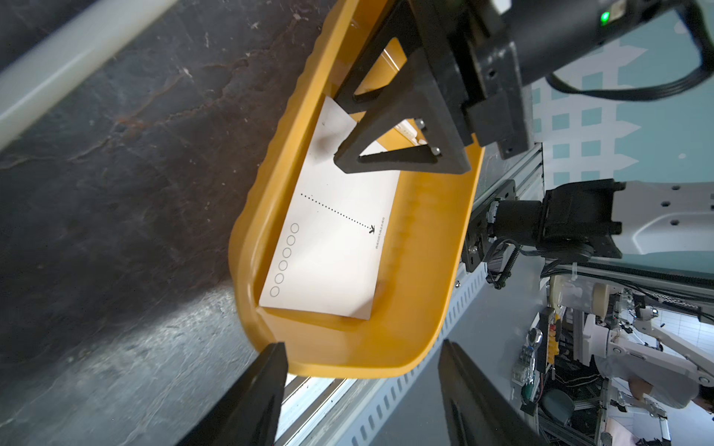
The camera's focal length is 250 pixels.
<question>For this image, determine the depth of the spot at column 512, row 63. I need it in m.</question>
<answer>0.098 m</answer>
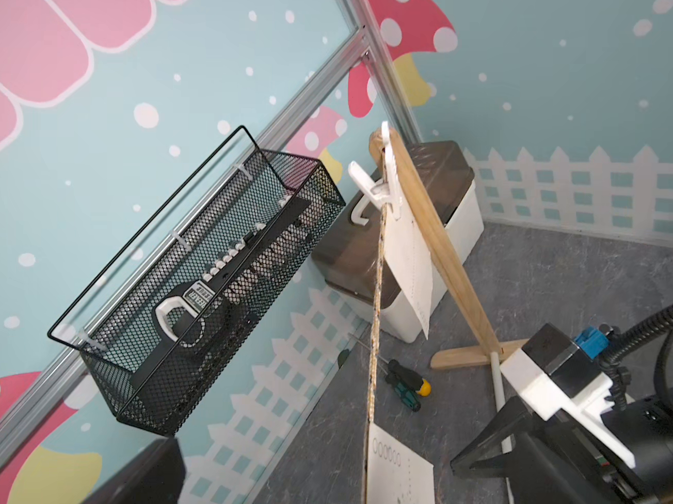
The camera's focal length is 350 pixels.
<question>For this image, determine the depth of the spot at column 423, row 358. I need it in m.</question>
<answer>0.654 m</answer>
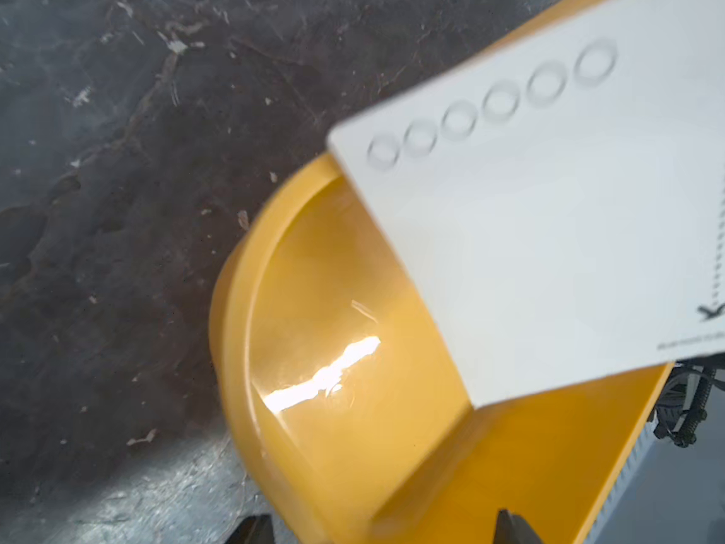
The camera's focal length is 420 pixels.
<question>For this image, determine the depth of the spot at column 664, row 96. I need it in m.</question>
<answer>0.084 m</answer>
